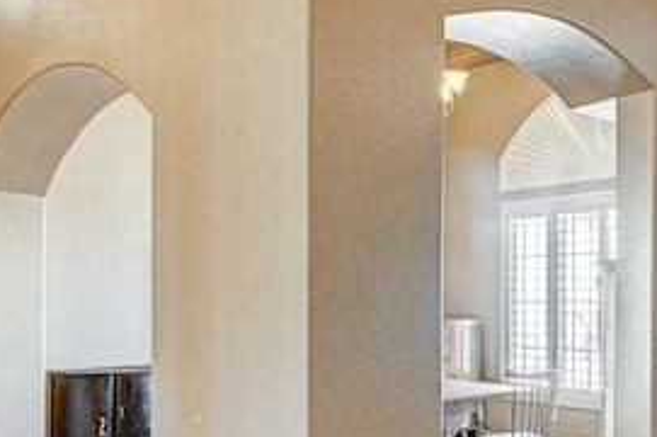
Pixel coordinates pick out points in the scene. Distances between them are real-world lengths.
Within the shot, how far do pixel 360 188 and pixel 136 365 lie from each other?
4.97m

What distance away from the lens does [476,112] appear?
8.15m

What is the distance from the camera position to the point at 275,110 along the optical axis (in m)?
2.64

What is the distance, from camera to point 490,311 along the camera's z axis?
789cm

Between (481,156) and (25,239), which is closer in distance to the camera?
(25,239)

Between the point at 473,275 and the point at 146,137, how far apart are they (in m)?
3.18

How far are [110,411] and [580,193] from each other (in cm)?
421

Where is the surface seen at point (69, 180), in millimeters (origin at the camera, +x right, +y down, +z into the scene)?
(-1948, -262, 7040)

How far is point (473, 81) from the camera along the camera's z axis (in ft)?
27.0

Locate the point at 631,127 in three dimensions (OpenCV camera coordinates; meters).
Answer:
(1.38, -0.42, 3.68)

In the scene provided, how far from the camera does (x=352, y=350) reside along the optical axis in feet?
8.27

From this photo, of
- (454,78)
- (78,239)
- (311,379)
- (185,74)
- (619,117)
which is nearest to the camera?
(311,379)

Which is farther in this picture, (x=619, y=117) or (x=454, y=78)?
(x=454, y=78)

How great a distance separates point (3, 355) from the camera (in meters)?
5.77

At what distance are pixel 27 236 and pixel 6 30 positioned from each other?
138 cm

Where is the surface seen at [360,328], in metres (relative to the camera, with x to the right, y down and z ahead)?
(0.10, 0.34, 2.54)

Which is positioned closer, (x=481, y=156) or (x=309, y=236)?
(x=309, y=236)

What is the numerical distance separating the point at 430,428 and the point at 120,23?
214 centimetres

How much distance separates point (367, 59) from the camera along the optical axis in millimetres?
2629

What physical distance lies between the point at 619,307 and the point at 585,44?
1.18 metres

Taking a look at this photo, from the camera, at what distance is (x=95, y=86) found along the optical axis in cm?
468

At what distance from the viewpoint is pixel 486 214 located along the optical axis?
26.2 feet

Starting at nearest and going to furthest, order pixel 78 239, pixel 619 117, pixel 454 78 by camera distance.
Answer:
pixel 619 117
pixel 454 78
pixel 78 239
